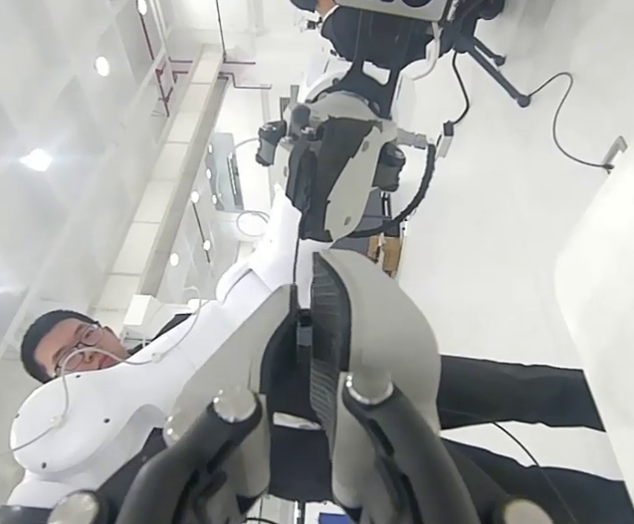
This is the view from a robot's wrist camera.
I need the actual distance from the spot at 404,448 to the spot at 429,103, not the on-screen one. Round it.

4.0 metres.

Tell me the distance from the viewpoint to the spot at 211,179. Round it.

5.9 metres.

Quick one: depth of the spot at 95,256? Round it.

4.8 metres.

